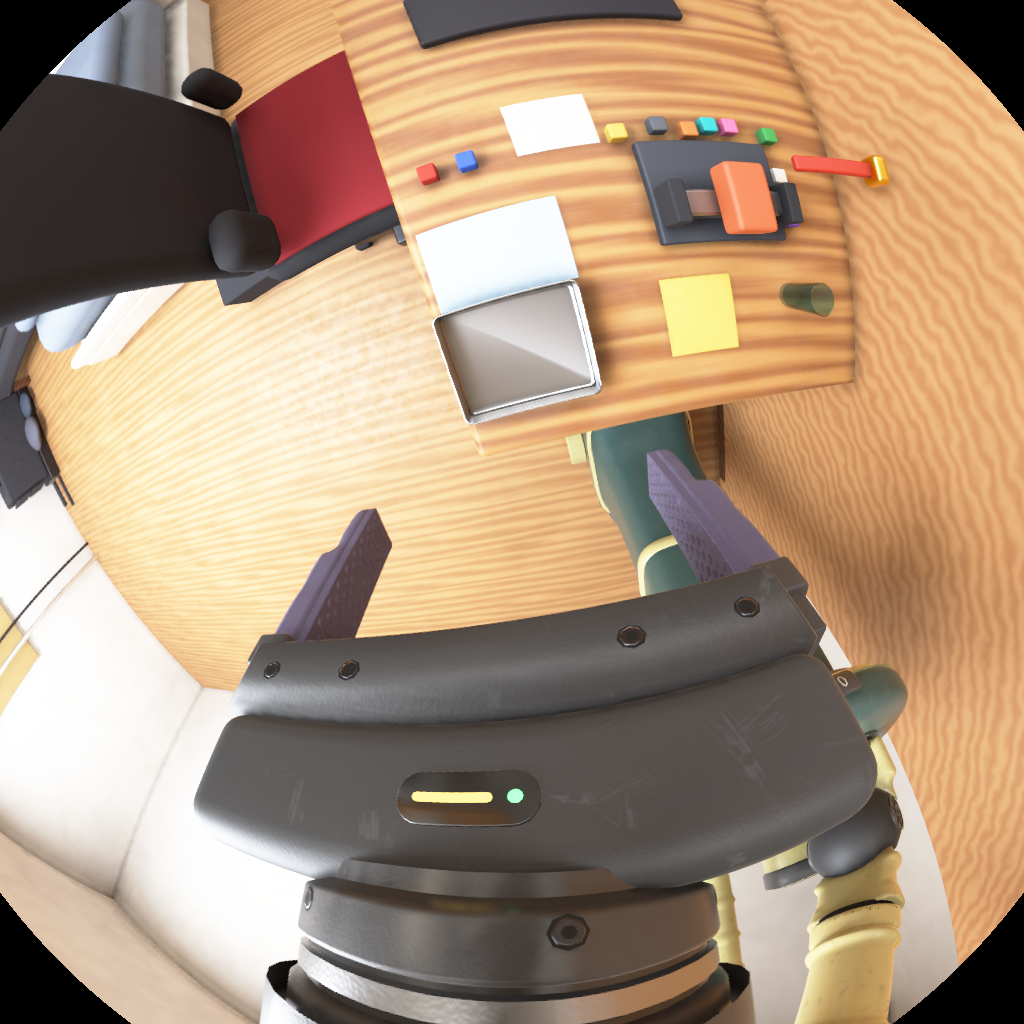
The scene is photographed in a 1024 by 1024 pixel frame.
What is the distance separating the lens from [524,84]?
0.323 meters

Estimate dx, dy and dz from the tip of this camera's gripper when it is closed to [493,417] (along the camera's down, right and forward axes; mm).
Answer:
(-143, -29, 434)

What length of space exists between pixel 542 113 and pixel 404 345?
101.6cm

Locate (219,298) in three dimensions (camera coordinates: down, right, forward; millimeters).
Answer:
(-902, -1235, 1113)

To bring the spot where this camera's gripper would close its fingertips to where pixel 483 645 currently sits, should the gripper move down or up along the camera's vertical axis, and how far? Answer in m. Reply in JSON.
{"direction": "down", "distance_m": 0.027}

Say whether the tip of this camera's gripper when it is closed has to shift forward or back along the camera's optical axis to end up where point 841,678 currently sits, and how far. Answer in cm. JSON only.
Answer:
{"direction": "forward", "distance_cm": 9.6}

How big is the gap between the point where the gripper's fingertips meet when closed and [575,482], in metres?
1.426

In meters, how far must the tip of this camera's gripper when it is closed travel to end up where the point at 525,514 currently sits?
1.485

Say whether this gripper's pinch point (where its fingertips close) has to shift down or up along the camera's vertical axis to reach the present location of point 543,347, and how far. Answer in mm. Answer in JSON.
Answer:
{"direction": "up", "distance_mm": 253}

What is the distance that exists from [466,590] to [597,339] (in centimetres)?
152.4

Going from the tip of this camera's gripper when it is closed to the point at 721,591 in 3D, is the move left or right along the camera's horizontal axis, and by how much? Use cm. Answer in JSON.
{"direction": "right", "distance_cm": 3.7}

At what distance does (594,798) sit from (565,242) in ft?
2.039

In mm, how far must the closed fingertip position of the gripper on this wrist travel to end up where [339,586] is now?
73

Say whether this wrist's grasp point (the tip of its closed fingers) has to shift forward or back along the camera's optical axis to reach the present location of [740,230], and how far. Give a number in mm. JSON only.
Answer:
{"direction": "forward", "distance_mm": 203}

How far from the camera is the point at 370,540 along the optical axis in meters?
0.142

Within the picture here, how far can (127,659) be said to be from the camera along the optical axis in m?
2.100

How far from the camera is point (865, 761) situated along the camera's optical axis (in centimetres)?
2.6

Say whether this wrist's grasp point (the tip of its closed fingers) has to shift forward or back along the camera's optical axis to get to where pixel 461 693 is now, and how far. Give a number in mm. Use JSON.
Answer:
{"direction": "back", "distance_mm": 98}

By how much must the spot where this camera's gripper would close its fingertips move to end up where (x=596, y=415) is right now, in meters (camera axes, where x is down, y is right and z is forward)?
(-0.158, 0.142, 0.470)

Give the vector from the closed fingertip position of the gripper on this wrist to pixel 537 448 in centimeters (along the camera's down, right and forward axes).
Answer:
(-24.2, 9.9, 132.4)
